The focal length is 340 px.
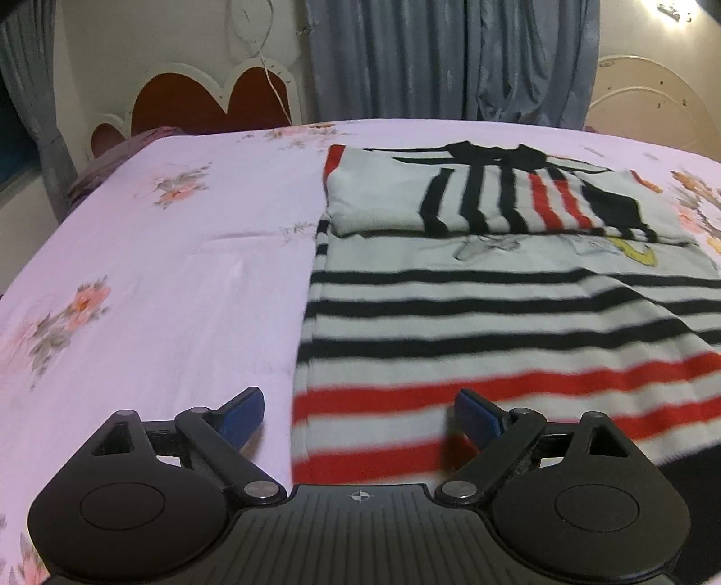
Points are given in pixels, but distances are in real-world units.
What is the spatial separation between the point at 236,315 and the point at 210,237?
0.121 m

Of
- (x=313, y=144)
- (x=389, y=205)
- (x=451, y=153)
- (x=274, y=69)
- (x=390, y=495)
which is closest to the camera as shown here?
(x=390, y=495)

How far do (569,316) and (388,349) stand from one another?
12.4 centimetres

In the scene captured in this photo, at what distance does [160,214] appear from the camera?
1.130ft

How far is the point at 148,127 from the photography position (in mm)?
1410

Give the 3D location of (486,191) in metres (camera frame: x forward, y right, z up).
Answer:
(0.302, 0.123, 0.120)

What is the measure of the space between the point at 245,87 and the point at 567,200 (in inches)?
65.68

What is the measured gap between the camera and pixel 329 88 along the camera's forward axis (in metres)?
1.351

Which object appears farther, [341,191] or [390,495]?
[341,191]

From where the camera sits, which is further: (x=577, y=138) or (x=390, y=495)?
(x=577, y=138)

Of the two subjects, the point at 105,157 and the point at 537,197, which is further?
the point at 105,157

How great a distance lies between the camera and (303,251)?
0.866ft

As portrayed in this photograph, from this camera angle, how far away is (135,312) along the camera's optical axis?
228mm

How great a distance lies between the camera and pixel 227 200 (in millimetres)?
348

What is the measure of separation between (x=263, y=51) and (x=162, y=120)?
2.192 feet

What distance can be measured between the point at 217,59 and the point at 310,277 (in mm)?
1782

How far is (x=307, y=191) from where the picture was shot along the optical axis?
13.47 inches

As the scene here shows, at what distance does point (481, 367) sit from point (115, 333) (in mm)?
260

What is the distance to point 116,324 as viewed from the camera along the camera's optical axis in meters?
0.219

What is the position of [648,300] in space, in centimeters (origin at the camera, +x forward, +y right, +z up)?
(18.5, 21.5, 0.9)

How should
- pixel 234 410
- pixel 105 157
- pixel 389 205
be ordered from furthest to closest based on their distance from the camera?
1. pixel 105 157
2. pixel 389 205
3. pixel 234 410

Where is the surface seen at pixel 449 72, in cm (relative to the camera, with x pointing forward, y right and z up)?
(126.2, 41.5, 113.9)

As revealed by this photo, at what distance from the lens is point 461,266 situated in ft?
0.771
